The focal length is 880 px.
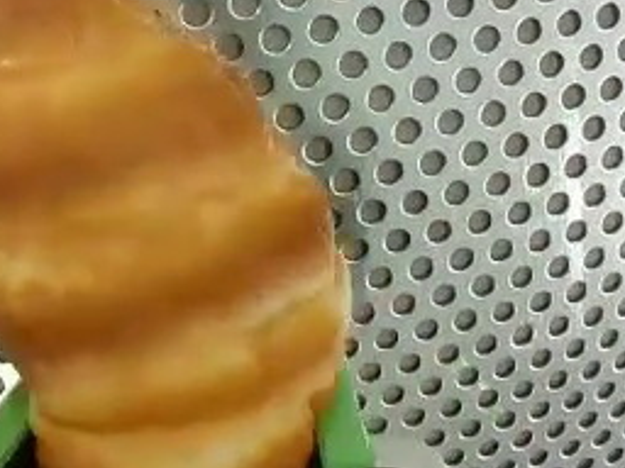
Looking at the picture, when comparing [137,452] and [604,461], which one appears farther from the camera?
[604,461]

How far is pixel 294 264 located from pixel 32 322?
3.5 cm

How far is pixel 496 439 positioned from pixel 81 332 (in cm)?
11.4

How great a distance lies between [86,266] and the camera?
0.10m

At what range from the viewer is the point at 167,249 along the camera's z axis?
0.11 metres

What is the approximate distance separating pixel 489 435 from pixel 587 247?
4.7cm

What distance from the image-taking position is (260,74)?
14.7 cm

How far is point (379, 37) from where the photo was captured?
0.479 ft

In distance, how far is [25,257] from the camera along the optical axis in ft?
0.34

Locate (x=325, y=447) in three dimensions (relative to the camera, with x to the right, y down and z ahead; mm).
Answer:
(2, 29, 119)

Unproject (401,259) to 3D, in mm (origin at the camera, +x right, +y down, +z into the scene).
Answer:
(17, 5, 166)

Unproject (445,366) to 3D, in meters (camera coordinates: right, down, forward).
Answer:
(0.027, 0.027, 0.179)

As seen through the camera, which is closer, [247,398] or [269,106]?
[247,398]

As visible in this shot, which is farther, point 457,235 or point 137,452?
point 457,235

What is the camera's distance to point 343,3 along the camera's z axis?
0.14m

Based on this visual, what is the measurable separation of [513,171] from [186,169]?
0.08 metres

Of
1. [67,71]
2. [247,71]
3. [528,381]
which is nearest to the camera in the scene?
[67,71]

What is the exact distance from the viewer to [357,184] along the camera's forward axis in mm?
158

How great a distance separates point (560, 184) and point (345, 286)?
5.7 centimetres

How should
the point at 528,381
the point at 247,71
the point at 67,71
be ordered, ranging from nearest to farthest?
the point at 67,71 → the point at 247,71 → the point at 528,381

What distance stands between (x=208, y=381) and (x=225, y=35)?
0.200ft

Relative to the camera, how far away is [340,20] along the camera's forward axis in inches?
5.65

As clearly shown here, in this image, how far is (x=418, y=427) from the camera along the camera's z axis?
0.18 meters
